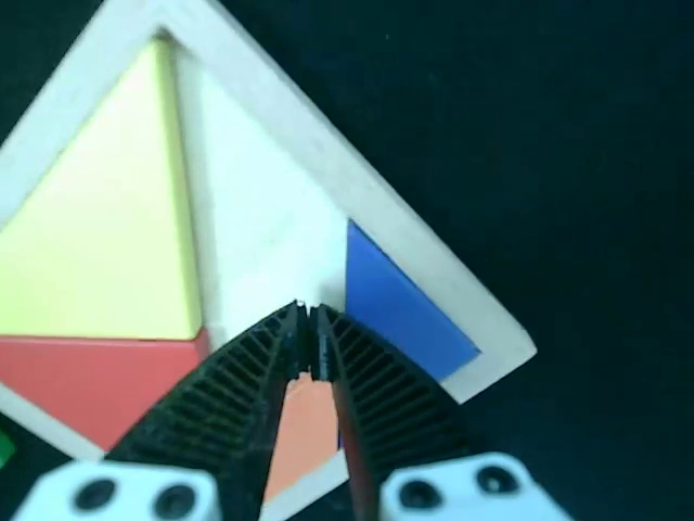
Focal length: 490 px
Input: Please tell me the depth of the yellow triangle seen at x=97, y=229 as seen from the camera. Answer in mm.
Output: The yellow triangle seen at x=97, y=229 sits about 115 mm away.
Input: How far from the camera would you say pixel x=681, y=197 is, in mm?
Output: I'd say 113 mm.
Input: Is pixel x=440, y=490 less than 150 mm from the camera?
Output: Yes.
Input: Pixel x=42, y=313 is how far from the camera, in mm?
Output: Maybe 124 mm.
